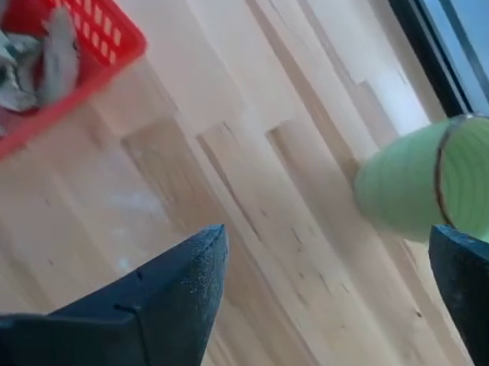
(1) What lateral offset separates the red basket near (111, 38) from the gripper's fingertips?
Solution: 11.8cm to the left
(2) Determine how far the end effector tips are from the green cup.
Solution: 20.1cm
(3) To aim straight at the red basket, how far up or down in the tool frame should the gripper travel?
Solution: 6.0cm up
(4) What's the distance from my viewpoint to the red basket?
Solution: 20.0cm
